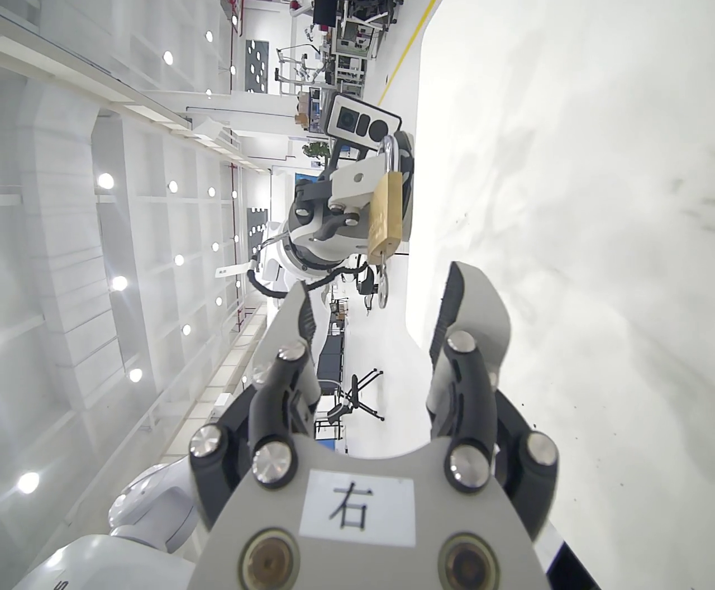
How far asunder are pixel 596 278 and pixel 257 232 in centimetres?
645.1

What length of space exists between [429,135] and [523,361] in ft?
1.284

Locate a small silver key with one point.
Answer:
(382, 282)

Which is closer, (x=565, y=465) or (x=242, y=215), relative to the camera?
(x=565, y=465)

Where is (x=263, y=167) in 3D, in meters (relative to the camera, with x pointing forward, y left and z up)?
(5.730, 2.139, 2.437)

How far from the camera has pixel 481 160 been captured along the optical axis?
312mm

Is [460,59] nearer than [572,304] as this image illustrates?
No

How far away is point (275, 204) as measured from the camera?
5.854 m

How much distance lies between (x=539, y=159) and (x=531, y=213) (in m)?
0.045

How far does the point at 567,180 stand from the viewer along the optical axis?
0.197 metres

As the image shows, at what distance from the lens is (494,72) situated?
0.916 feet

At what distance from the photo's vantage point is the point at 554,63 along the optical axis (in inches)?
7.97

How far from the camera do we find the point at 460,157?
0.362 meters

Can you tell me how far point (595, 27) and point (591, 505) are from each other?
1.097 ft

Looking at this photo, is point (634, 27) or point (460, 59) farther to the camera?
point (460, 59)

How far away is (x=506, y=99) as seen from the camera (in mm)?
263

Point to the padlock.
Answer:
(385, 215)

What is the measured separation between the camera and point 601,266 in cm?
17.3

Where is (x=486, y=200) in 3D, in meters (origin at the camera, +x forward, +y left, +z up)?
(0.302, -0.141, 0.090)
